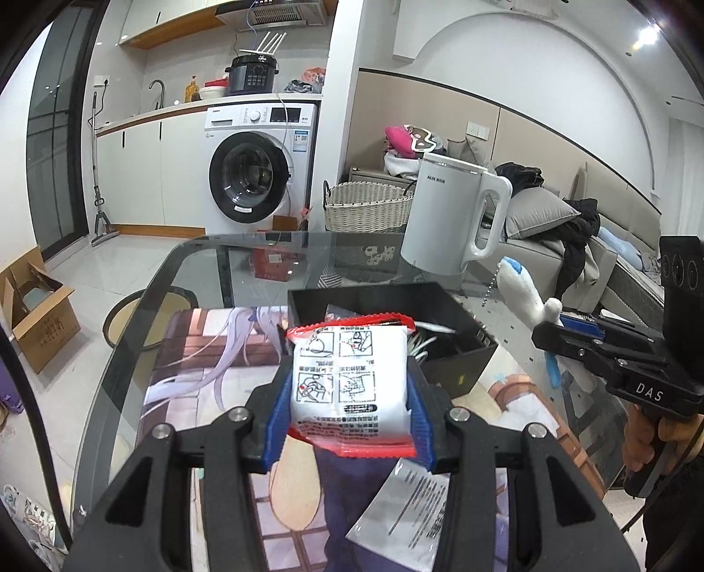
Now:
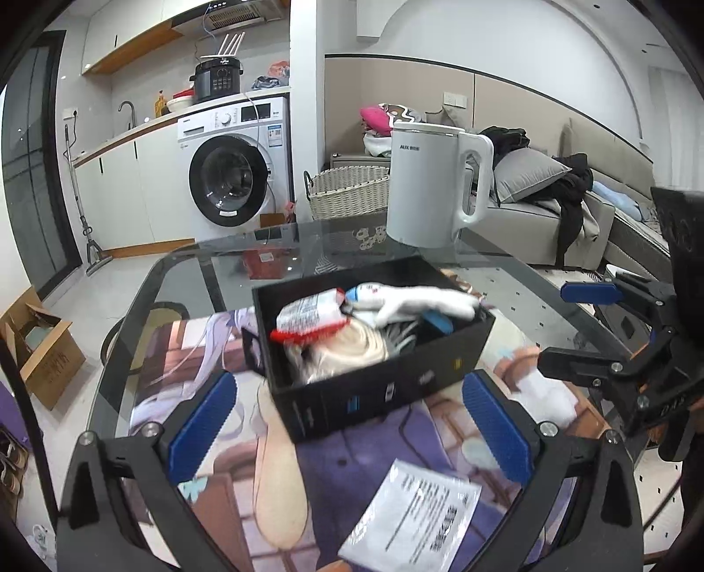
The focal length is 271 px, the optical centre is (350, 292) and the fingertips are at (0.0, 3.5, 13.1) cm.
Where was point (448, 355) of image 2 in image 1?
[454, 371]
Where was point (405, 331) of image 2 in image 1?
[418, 347]
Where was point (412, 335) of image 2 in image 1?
[424, 351]
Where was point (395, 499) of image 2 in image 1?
[399, 491]
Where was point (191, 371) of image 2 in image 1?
[211, 358]
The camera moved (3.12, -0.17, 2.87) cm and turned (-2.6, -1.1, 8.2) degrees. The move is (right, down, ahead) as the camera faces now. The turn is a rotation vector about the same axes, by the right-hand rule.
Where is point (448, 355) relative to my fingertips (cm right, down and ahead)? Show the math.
Same point in image 1: (454, 371)
Lens distortion: too large to triangulate
Depth by eye: about 19.3 cm
Right of the camera: about 7.5 cm
Down from the camera: about 4.8 cm
From the fingertips = (right, down, depth) - fingertips = (7.5, 4.8, 19.3) - (0.0, 3.5, 13.1) = (7.5, 1.3, 6.2) cm
If I closed now, would that point be between the fingertips? no
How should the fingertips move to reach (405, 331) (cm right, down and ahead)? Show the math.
Same point in image 1: (418, 347)
Lens distortion: too large to triangulate
Depth by eye: about 23.0 cm
Right of the camera = (x - centre x) * depth / focal length = (405 - 350) * 23.0 / 271 = 4.7 cm
Down from the camera = (y - centre y) * depth / focal length = (331 - 292) * 23.0 / 271 = 3.3 cm
From the fingertips = (right, down, depth) - fingertips = (4.7, 3.3, 23.0) - (0.0, 3.5, 13.1) = (4.7, -0.2, 9.9) cm
If I closed now, would that point be between the fingertips? no
